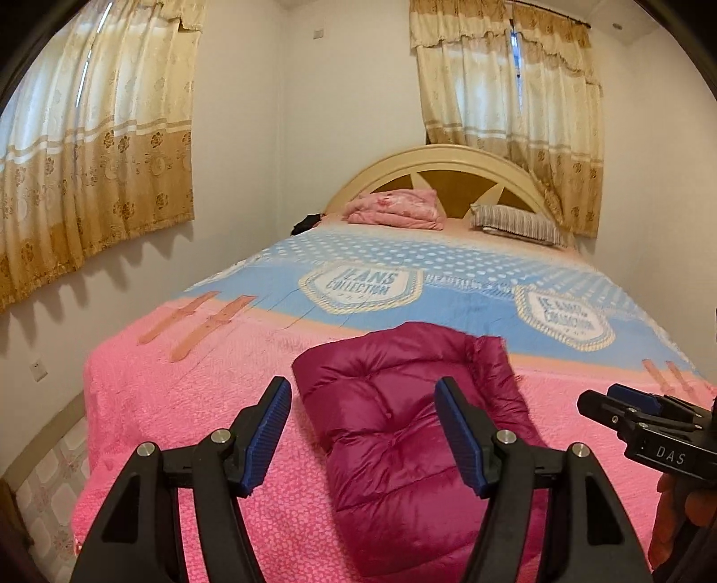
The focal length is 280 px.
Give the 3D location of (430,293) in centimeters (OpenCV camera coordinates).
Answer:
(17.7, -4.0, 69.3)

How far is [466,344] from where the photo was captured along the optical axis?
1.102 feet

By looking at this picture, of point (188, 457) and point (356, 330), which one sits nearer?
point (188, 457)

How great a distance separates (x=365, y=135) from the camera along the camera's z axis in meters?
1.798

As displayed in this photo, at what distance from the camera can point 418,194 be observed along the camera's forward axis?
1.729 meters

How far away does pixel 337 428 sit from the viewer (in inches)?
9.34

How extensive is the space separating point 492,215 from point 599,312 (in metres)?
1.036

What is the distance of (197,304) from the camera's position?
1.978ft

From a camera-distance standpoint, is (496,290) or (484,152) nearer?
(496,290)

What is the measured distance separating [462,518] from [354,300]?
536 millimetres

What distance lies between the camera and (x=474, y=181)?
1.669 m

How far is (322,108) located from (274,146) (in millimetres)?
529

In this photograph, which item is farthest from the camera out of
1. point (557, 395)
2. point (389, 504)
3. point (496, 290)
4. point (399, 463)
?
point (496, 290)

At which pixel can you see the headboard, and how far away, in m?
(453, 166), 1.677 m

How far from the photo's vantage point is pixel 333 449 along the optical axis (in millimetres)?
226

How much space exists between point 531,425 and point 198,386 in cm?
45.7

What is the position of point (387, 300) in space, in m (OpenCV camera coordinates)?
(0.062, -0.020, 0.654)

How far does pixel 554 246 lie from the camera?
1408mm
